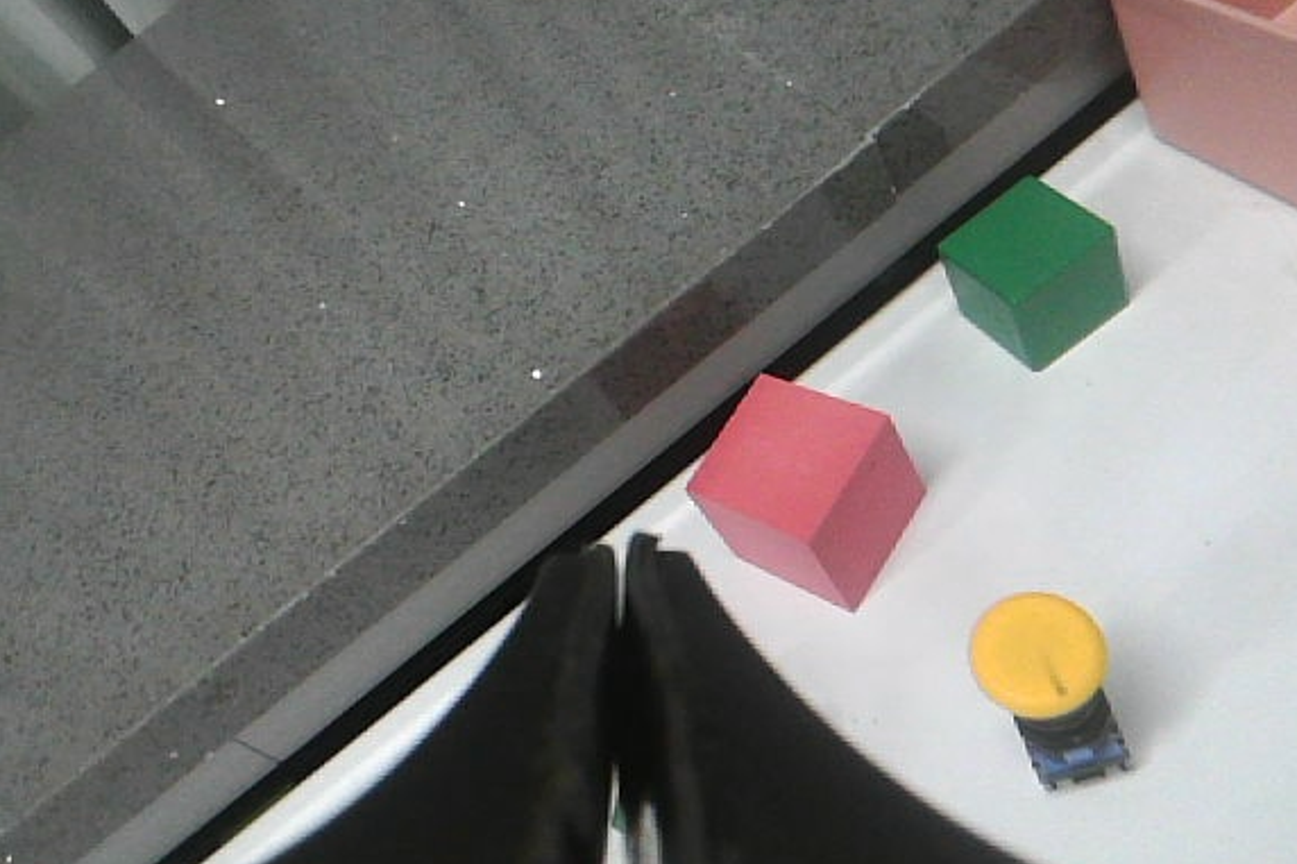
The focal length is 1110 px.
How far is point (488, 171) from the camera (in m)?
0.570
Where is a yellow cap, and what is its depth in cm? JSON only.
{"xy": [1039, 651], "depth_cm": 32.4}
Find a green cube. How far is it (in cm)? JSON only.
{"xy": [1035, 273], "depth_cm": 43.7}
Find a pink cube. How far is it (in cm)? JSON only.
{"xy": [808, 486], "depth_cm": 41.4}
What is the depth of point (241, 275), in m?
0.624
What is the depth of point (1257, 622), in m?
0.374
